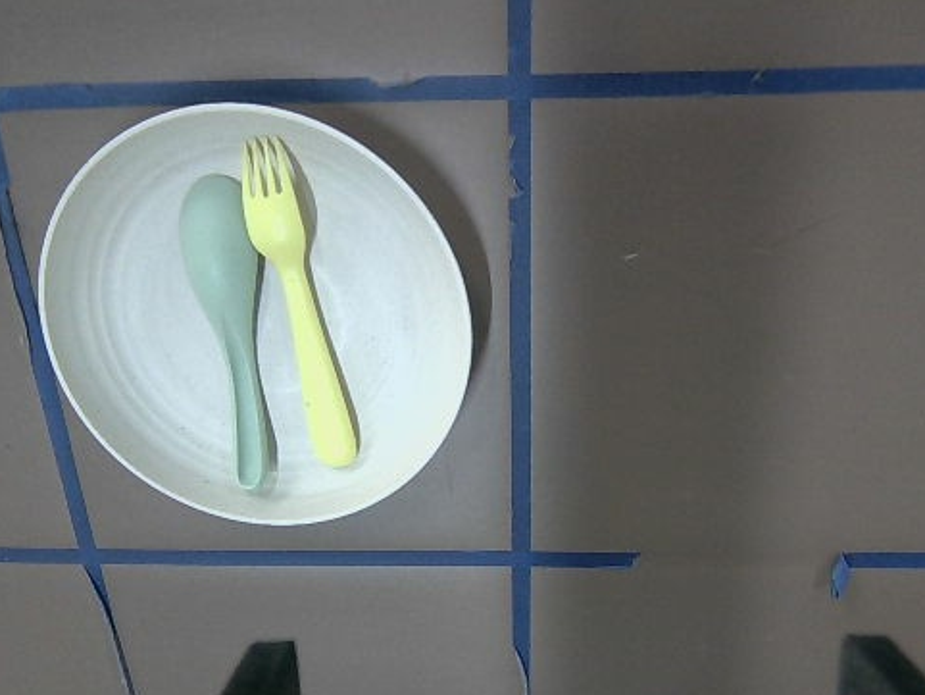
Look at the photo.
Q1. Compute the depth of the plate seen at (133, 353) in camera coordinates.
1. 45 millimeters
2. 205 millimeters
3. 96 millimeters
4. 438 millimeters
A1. 4.

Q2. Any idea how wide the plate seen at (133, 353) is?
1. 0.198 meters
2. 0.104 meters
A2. 1.

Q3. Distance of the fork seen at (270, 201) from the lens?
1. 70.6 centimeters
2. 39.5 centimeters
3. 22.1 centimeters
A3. 2.

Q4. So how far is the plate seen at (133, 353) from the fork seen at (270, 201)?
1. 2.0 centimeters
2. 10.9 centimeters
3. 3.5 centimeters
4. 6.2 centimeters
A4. 2.

